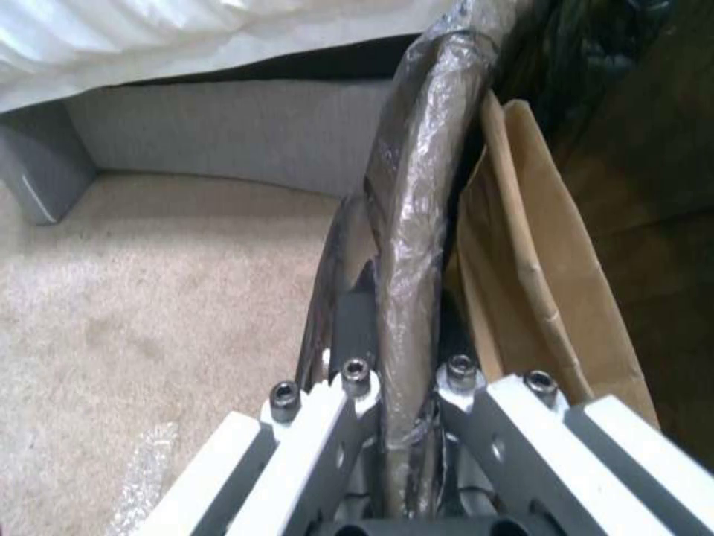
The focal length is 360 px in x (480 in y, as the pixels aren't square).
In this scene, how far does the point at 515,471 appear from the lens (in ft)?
0.265

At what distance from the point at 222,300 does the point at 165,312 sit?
7.6cm

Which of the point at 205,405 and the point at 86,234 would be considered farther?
the point at 86,234

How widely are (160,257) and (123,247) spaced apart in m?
0.073

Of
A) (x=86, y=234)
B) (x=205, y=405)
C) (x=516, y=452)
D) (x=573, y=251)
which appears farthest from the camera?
(x=86, y=234)

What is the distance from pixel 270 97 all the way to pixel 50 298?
38.5 cm

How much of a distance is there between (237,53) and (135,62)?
14.2 cm

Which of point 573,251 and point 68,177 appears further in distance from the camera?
point 68,177

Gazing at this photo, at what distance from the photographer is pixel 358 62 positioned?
1.710ft

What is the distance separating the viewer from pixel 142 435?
0.388 meters

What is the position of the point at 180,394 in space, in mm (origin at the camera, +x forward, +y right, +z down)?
(414, -200, 107)

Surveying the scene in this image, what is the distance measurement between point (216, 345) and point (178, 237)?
0.645ft

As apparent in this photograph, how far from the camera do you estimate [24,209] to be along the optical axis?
1.989 feet

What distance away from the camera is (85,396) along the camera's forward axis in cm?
41.8

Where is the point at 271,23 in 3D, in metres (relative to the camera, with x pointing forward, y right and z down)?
(0.436, -0.102, -0.222)

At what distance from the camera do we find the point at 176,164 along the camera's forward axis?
665 millimetres

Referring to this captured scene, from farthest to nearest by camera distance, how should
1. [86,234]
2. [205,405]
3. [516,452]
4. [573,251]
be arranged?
[86,234]
[205,405]
[573,251]
[516,452]

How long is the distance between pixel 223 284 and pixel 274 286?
0.241 ft

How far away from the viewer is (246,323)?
1.532 feet

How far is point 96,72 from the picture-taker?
1.609 ft

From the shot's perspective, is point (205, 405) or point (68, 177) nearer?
point (205, 405)

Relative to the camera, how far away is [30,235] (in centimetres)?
60.0

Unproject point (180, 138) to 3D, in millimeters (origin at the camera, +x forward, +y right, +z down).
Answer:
(635, -307, -171)
